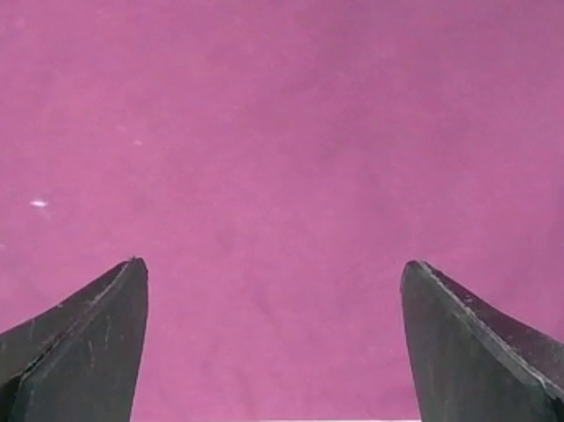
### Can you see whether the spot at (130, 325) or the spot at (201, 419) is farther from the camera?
The spot at (201, 419).

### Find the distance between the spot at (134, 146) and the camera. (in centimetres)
29.2 cm.

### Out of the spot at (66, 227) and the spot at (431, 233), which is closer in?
The spot at (431, 233).

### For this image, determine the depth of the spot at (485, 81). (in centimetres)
23.9 cm.

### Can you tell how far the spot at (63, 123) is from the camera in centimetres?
29.2 cm.

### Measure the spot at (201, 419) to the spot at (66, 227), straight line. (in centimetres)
17.0 cm.

